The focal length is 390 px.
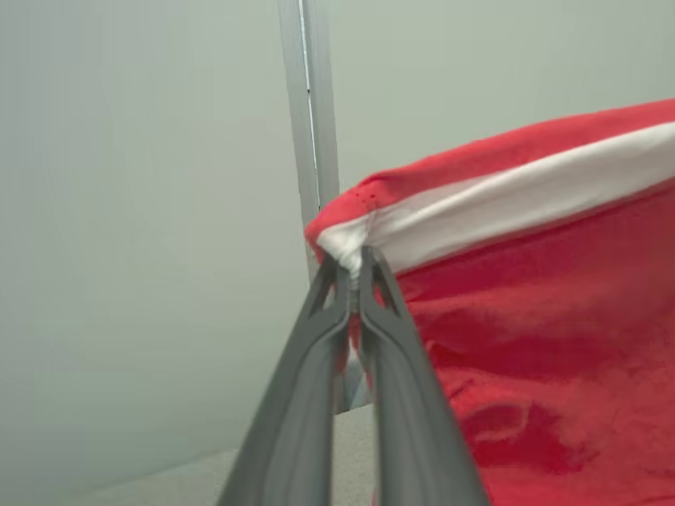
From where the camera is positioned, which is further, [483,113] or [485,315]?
[483,113]

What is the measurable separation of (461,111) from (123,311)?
2.208 feet

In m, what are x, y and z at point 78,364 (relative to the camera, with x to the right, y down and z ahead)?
(-0.417, 0.181, 0.633)

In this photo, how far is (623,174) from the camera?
0.376 ft

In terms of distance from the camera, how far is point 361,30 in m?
0.60

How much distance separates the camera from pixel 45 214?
548 mm

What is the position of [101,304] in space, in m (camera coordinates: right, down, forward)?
(-0.367, 0.080, 0.613)

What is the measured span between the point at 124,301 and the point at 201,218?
180mm

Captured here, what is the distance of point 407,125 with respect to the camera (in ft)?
2.23

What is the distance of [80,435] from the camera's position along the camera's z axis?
0.67 m

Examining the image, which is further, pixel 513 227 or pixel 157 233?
pixel 157 233

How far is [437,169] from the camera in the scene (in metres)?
0.11

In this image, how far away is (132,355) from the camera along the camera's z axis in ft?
2.15

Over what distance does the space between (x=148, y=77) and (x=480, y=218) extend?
1.862 ft

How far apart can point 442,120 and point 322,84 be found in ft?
0.76

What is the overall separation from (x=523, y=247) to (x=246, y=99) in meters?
0.54

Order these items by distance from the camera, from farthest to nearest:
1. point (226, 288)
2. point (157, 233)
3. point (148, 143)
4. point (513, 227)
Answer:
point (226, 288)
point (157, 233)
point (148, 143)
point (513, 227)

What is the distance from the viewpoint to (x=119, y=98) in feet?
1.74

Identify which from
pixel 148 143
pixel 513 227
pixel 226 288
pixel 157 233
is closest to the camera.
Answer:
pixel 513 227

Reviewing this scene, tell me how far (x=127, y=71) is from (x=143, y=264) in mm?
282

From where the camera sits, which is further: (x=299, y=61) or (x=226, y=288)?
(x=226, y=288)

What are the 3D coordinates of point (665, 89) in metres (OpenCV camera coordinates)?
(0.727, -0.362, 0.821)

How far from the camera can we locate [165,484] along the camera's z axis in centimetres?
36.8
